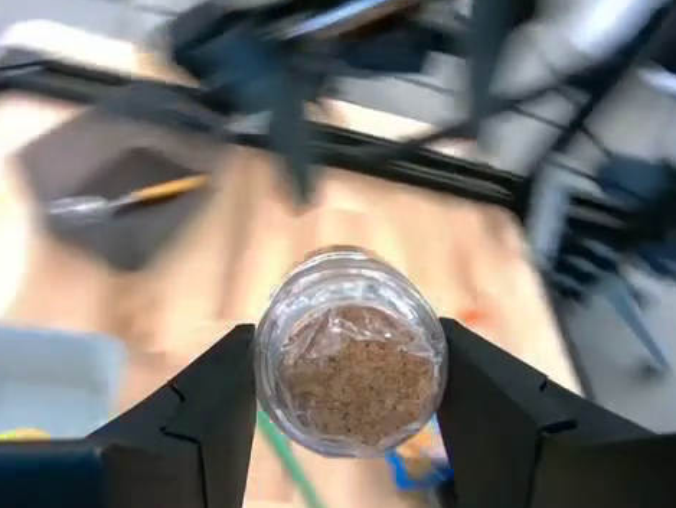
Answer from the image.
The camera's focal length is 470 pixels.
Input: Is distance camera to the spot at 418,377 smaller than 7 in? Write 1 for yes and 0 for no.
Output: 1
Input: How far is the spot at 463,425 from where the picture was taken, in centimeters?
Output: 8.5 cm
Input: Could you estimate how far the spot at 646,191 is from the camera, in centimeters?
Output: 77.1 cm
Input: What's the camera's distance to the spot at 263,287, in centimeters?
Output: 48.6 cm
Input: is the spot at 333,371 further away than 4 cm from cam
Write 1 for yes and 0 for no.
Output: 1
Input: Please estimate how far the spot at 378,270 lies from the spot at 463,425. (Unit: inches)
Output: 1.3 in
